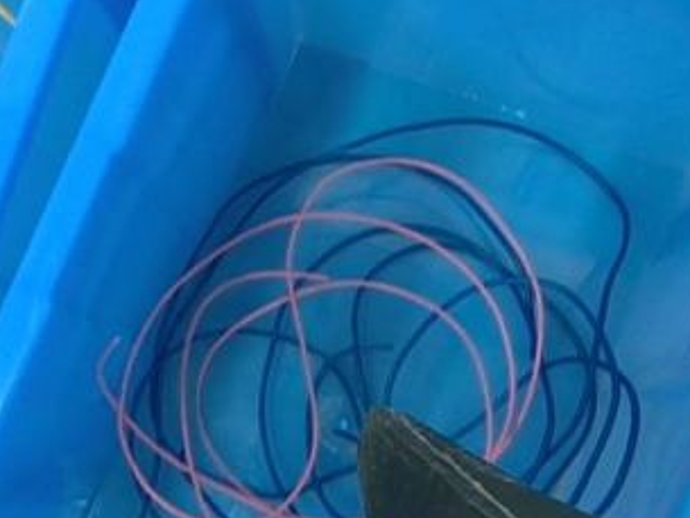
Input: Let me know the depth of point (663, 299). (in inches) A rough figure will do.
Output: Around 11 in.
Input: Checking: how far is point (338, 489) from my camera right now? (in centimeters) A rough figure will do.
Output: Around 30 cm.
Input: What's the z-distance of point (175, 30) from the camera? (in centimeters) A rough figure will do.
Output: Around 22 cm.
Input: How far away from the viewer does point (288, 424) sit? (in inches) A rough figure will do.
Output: Around 12 in.
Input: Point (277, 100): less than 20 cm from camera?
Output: Nope.
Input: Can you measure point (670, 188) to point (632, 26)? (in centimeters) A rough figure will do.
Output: Around 8 cm.
